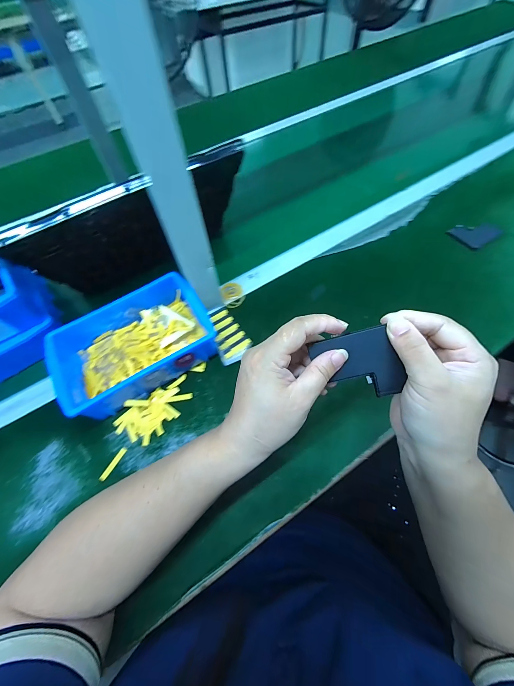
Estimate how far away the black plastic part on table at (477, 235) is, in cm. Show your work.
Opposite edges: (447, 234), (501, 231)
Real size ≈ 9.9 cm
Apparent size = √((501 - 447)² + (234 - 231)²) = 54 px
Focal length ≈ 260 px
Depth = focal length × real size / apparent size = 260 × 9.9 / 54 = 47.7 cm
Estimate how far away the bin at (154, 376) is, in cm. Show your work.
Opposite edges: (53, 388), (206, 311)
Real size ≈ 24.5 cm
Apparent size = √((206 - 53)² + (388 - 311)²) = 171 px
Depth = focal length × real size / apparent size = 260 × 24.5 / 171 = 37.3 cm
